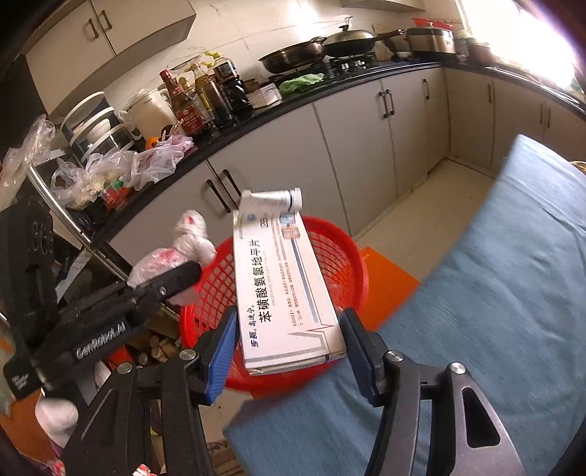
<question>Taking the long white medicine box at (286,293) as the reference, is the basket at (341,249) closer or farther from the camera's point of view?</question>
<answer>farther</answer>
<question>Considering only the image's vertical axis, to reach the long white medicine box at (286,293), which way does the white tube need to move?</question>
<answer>down</answer>
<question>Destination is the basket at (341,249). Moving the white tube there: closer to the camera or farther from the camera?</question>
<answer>farther</answer>
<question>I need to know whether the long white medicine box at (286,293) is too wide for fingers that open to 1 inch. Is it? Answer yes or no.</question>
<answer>yes</answer>
